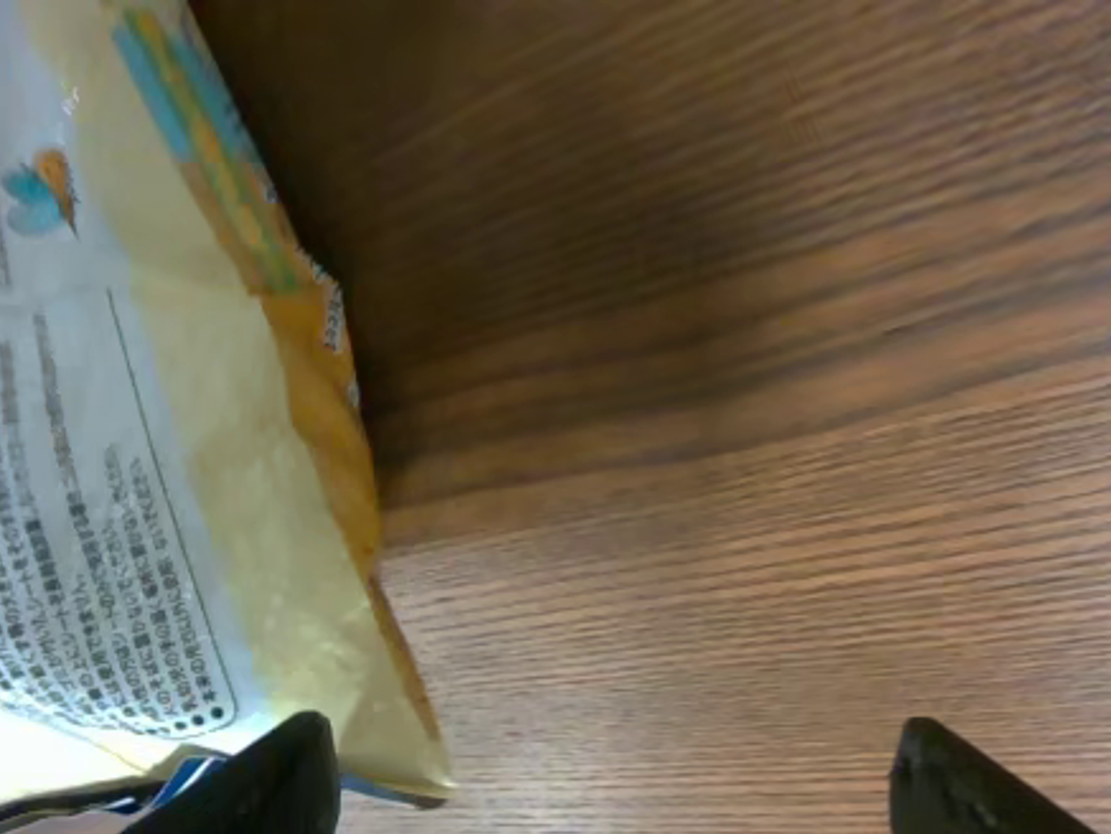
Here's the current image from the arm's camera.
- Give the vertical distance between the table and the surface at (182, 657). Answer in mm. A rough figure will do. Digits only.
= 61
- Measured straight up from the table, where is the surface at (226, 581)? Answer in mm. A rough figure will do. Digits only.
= 54
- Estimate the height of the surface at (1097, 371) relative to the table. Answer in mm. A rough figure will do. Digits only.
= 0
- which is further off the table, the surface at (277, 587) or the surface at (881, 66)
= surface at (277, 587)
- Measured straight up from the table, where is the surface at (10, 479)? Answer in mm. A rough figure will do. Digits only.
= 64
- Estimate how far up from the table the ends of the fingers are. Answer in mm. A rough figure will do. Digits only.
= 65
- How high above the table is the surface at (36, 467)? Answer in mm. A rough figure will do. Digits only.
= 62
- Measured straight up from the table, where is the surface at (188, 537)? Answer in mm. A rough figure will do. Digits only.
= 54
